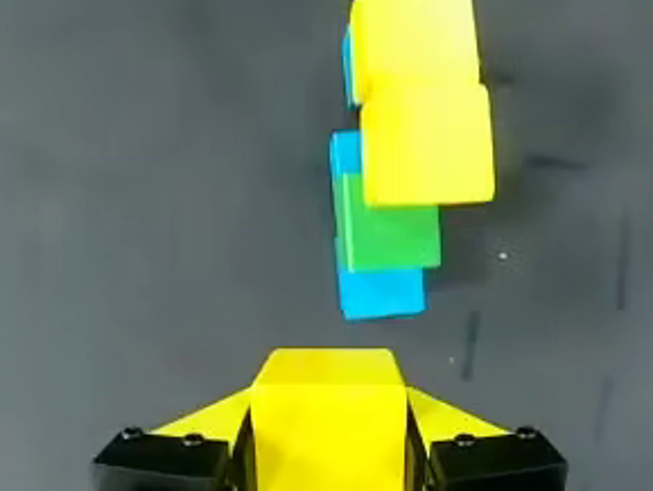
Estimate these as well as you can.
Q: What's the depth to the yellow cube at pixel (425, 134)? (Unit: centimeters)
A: Close to 11.5 centimeters.
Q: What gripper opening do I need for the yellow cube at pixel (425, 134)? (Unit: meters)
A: Approximately 0.032 meters.
